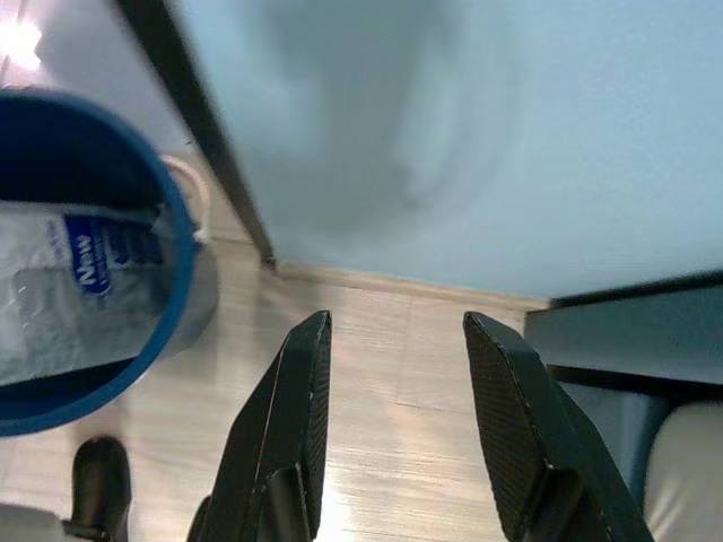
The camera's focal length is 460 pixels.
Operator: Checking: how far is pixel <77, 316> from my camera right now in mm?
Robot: 490 mm
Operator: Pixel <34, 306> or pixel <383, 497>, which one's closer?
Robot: Pixel <34, 306>
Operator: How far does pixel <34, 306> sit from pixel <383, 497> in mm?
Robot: 507 mm
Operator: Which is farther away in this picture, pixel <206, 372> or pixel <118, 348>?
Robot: Pixel <206, 372>
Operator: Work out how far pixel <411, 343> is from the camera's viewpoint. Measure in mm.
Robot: 699 mm
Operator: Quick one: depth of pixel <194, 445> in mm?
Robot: 652 mm
